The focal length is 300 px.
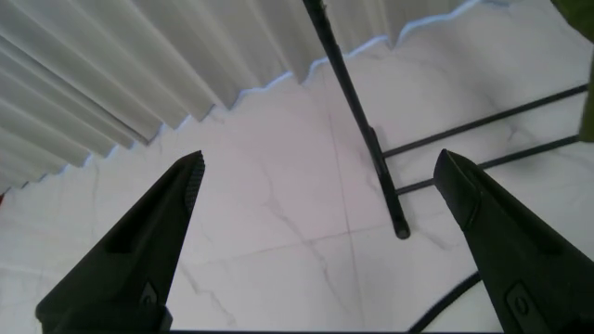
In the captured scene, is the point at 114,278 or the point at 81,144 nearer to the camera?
the point at 114,278

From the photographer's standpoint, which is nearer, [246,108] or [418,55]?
[418,55]

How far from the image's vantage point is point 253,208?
1112 mm

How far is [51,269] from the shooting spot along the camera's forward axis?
1382mm

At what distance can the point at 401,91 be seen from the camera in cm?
110.2

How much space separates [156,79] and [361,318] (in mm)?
1208

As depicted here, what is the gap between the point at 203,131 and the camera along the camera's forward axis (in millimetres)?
1458

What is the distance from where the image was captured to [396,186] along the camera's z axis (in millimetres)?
934

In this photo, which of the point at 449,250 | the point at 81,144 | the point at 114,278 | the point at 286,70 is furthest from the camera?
the point at 81,144

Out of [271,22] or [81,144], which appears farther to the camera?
[81,144]

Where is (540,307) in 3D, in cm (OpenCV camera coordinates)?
(10.1, 5.8, 12.3)

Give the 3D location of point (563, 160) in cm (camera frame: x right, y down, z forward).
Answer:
(70.2, -1.8, 78.4)

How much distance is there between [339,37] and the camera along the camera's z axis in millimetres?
1245

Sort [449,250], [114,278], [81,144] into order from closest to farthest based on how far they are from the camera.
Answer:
1. [114,278]
2. [449,250]
3. [81,144]

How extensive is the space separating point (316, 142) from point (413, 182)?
1.279 feet

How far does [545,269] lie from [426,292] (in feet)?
2.388

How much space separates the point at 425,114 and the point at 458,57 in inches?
10.53

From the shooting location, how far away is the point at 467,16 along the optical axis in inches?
45.27

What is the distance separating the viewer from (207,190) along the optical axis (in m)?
1.239

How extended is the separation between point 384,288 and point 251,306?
407mm

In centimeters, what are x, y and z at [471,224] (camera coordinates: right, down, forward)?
(10.3, 3.3, 17.6)

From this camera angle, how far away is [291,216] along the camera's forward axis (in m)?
1.029

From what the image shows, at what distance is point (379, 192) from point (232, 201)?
1.822ft
